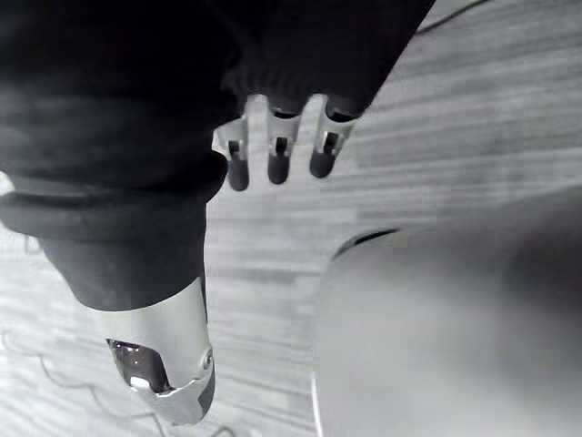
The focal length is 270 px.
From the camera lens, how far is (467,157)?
0.570 metres

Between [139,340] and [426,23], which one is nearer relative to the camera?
[139,340]

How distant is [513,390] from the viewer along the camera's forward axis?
11.1cm

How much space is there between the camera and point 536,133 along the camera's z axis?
20.17 inches

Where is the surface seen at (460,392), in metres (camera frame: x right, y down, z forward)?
(0.079, 0.074, 0.121)

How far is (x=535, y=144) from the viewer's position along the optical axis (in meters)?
0.513

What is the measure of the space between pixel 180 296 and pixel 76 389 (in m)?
1.533

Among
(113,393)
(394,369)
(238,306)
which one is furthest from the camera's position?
(113,393)

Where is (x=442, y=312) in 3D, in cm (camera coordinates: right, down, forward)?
(8.0, 4.3, 13.8)

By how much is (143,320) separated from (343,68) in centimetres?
8.9

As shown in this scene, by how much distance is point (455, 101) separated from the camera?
58.2 centimetres

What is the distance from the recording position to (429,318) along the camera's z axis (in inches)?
5.50

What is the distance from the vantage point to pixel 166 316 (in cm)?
7.9

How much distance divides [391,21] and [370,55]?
0.034 feet

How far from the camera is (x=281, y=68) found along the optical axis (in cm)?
6.7

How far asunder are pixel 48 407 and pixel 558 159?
203.7 cm

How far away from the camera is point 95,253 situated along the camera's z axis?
0.206ft

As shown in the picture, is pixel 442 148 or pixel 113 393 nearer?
pixel 442 148

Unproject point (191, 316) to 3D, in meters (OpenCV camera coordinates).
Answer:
(-0.029, 0.028, 0.085)

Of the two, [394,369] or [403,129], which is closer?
[394,369]

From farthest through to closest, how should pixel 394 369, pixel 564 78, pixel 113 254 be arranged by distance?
pixel 564 78 > pixel 394 369 > pixel 113 254

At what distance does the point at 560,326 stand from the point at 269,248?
68.2 cm

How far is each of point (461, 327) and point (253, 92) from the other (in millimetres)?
138
